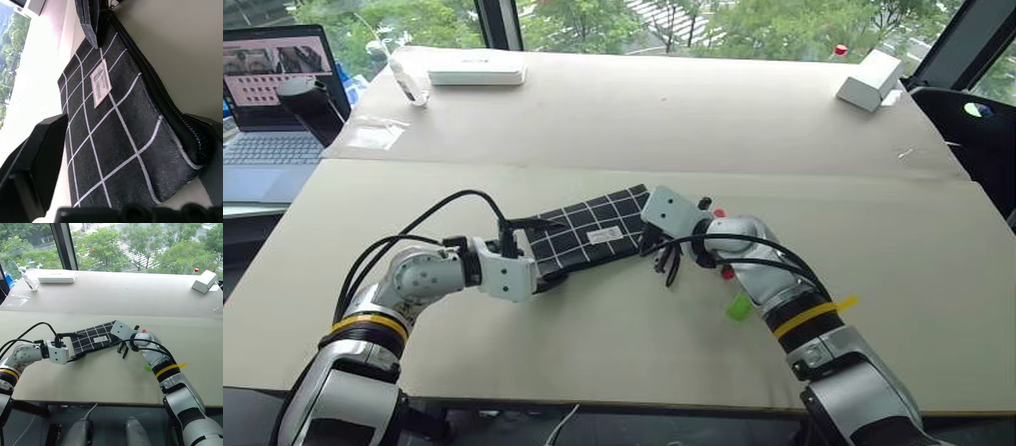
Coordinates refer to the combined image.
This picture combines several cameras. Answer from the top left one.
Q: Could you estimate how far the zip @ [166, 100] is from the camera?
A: About 10.0 centimeters.
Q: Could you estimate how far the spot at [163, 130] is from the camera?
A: About 9.3 centimeters.
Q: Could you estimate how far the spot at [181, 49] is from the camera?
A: About 11.2 centimeters.
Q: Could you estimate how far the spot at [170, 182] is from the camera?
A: About 8.8 centimeters.
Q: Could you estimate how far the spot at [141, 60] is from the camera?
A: About 12.9 centimeters.
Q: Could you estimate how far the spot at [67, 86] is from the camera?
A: About 22.6 centimeters.
